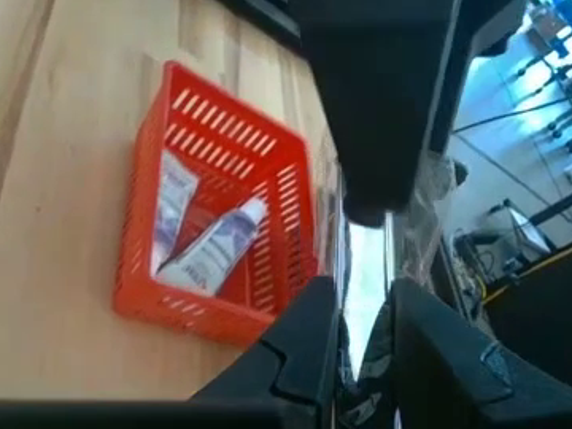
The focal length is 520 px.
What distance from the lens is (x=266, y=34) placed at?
0.535 meters

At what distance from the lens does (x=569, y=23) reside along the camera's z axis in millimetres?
4099

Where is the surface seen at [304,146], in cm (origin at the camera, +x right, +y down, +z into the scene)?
(1.3, -4.7, 35.9)

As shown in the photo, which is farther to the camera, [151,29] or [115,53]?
[151,29]

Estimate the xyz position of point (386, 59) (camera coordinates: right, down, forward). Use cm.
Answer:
(1.8, -2.7, 9.0)

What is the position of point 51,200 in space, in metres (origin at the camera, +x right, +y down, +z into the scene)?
(-0.121, -0.007, 0.276)

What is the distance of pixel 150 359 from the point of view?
26.8 cm

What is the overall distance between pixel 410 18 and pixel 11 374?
21.7 cm

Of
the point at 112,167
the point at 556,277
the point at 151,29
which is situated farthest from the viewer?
the point at 556,277

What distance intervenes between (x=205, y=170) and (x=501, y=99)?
14.441 ft

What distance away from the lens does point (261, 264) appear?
0.339m

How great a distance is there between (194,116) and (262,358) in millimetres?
284

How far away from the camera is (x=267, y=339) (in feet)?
0.248

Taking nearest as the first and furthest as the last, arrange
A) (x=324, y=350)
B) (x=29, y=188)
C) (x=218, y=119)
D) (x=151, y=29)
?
(x=324, y=350)
(x=29, y=188)
(x=218, y=119)
(x=151, y=29)

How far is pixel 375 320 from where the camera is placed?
0.099 m

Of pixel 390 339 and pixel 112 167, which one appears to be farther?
pixel 112 167

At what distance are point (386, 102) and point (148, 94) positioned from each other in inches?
11.95

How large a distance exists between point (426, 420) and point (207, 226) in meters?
0.274

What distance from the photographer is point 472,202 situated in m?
3.220

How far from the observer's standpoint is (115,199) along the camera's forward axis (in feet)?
0.994

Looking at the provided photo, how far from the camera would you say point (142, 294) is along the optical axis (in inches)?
9.48

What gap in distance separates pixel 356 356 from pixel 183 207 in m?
0.235

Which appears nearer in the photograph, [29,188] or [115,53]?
[29,188]
